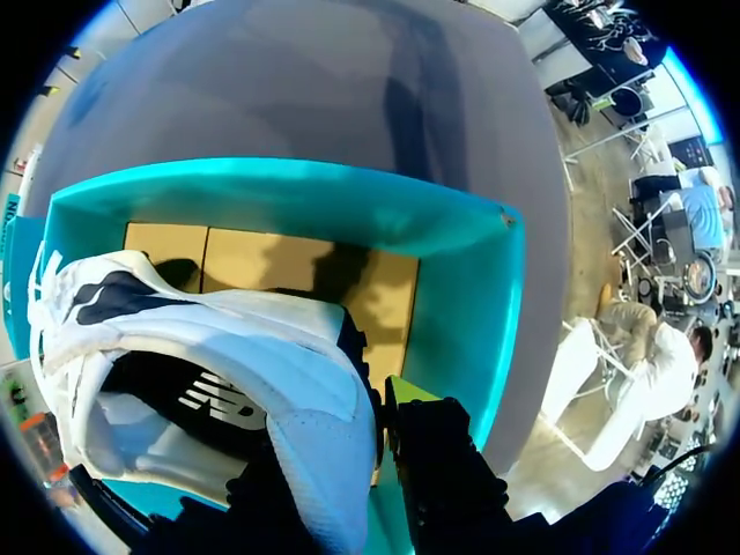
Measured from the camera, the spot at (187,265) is 20.0 cm away.
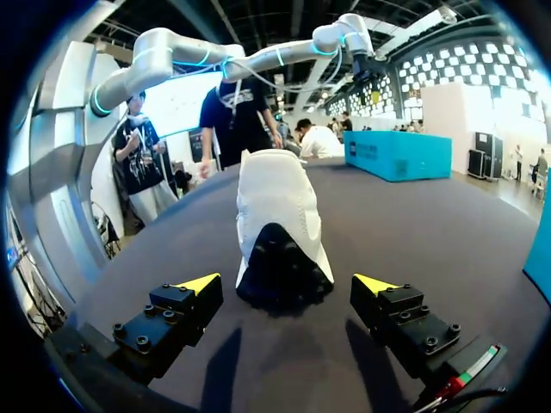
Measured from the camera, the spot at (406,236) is 20.8 cm away.
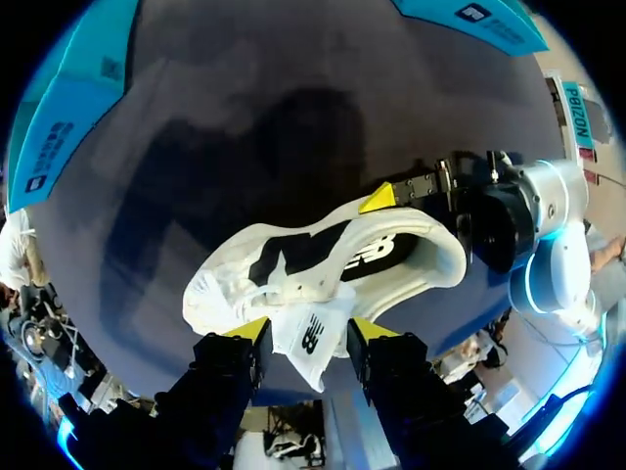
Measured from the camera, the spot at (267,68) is 16.4 cm away.
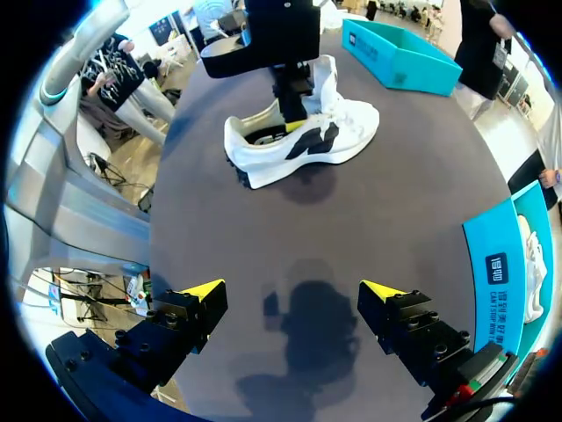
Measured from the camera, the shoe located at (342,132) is 27.5 cm away.
